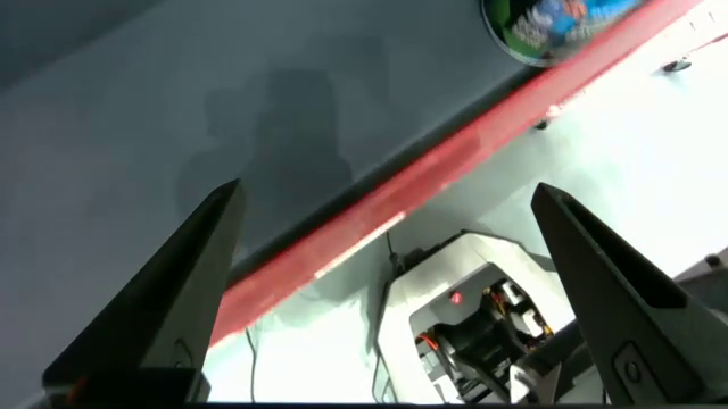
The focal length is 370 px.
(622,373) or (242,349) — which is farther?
(242,349)

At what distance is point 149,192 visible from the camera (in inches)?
7.38

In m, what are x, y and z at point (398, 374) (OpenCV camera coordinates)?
(0.092, 0.399, 0.896)

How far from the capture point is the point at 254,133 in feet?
0.64

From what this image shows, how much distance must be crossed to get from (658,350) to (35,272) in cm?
24.1

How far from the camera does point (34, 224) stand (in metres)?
0.18

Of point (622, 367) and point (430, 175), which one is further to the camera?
point (430, 175)

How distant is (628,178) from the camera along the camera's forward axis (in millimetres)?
1233

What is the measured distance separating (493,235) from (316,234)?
848 mm

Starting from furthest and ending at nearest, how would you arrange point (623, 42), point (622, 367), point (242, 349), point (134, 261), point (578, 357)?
point (242, 349) → point (578, 357) → point (623, 42) → point (134, 261) → point (622, 367)

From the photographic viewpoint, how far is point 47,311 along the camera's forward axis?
6.99 inches

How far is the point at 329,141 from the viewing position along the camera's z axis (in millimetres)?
197

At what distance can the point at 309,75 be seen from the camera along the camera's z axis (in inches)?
7.86

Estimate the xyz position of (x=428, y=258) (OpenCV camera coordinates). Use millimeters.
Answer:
(167, 122, 925)

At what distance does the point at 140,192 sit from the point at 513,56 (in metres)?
0.21

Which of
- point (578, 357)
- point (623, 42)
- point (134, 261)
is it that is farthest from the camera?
point (578, 357)

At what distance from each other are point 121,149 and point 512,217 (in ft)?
3.79

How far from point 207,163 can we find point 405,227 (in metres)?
0.95

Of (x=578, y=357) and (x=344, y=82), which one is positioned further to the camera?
(x=578, y=357)

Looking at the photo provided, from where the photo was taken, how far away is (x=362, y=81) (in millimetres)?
201

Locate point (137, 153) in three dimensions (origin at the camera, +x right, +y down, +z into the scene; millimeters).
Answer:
(-114, -28, 189)

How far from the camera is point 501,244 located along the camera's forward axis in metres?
0.95

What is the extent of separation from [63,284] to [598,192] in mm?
1395
